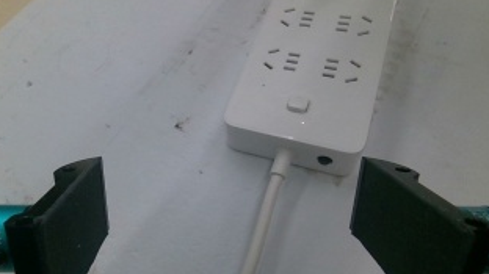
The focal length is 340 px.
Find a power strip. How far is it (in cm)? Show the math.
Location: (301, 104)
Opposite edges: (252, 52), (377, 83)
Apparent size = sqrt((377 - 252)^2 + (83 - 52)^2) = 129 px
True size: about 8.3 cm
Distance = focal length * true size / apparent size = 340 * 8.3 / 129 = 21.9 cm
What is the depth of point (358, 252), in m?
0.20
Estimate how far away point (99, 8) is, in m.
0.34
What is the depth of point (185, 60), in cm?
28.8
